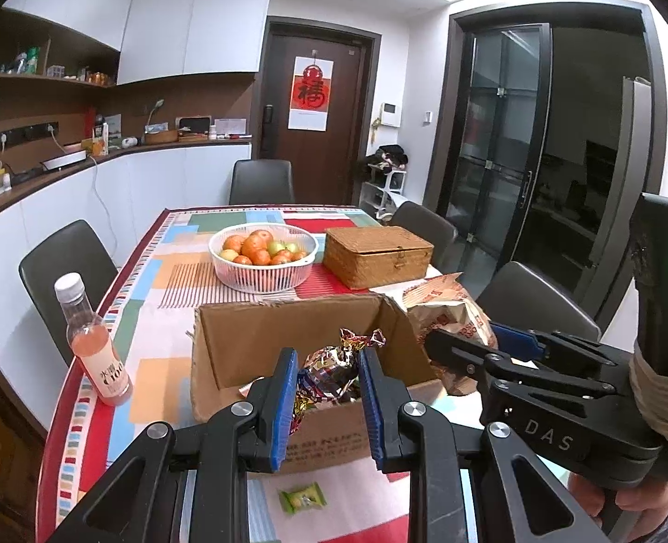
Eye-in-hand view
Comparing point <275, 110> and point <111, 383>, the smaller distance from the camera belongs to point <111, 383>.
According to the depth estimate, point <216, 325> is 301 mm from the camera.
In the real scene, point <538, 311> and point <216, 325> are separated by 722 mm, point to point.
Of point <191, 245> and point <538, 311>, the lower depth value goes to point <538, 311>.
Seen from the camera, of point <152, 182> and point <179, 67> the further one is point <152, 182>.
